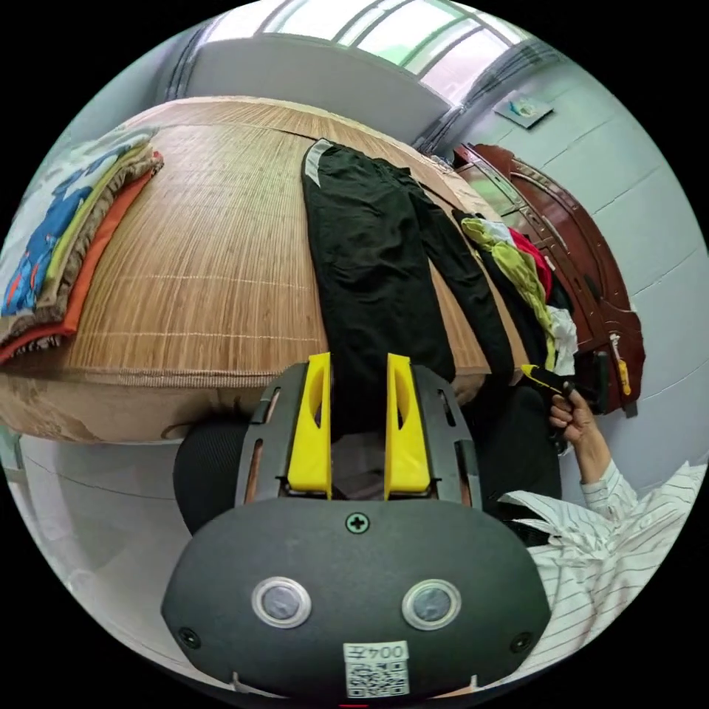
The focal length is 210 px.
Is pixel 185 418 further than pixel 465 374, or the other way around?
pixel 465 374

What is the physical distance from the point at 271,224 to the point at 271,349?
20.7cm

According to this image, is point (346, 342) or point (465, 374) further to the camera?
point (465, 374)

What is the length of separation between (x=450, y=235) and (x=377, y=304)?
414 millimetres

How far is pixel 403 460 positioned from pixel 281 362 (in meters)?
0.171

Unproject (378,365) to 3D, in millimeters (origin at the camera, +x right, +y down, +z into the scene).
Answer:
(27, 6, 254)

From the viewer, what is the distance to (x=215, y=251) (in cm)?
20.6

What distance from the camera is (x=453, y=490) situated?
2.27 inches

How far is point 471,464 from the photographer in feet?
0.214

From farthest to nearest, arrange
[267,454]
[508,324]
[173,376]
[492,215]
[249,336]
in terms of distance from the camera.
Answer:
[492,215] > [508,324] > [249,336] > [173,376] > [267,454]

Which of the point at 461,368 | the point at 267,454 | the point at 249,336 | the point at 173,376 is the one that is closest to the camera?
the point at 267,454

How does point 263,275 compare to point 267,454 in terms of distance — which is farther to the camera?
point 263,275

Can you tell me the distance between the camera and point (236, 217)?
0.773ft

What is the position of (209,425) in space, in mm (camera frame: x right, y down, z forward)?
(-163, 70, 191)

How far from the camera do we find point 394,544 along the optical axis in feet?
0.133

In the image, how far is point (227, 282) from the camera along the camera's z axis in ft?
0.665

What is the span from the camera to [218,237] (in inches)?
8.39

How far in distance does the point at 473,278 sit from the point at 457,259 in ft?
0.206

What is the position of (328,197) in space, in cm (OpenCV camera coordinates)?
(-5.7, -32.8, 34.0)

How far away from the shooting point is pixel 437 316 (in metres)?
0.339

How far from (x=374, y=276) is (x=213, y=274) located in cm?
22.6

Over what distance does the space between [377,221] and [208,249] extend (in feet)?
1.023

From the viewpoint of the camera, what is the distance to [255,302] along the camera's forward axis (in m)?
0.213
